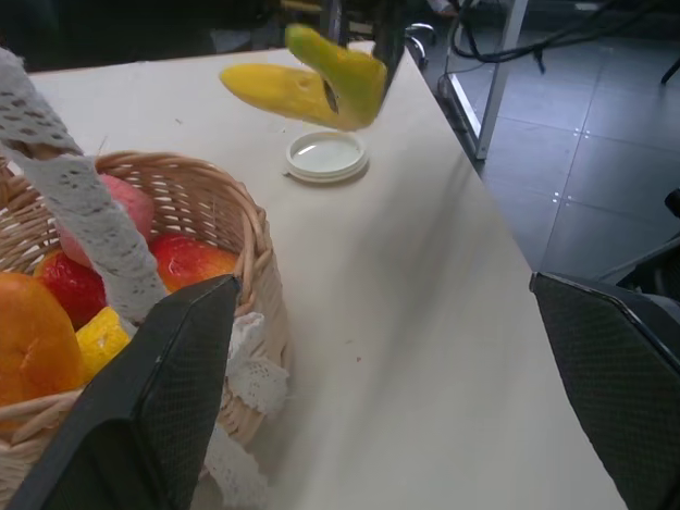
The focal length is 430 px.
What distance separates the point at column 229, row 262 from the camera? About 280 millimeters.
how far between the point at column 378, row 464 and the point at column 229, row 262 The distance is about 151 millimeters.
distance from camera to the point at column 413, row 283? 321 millimeters or so.
Checking: how far is the point at column 65, row 358 from my camera right now? I'd say 208 millimeters.
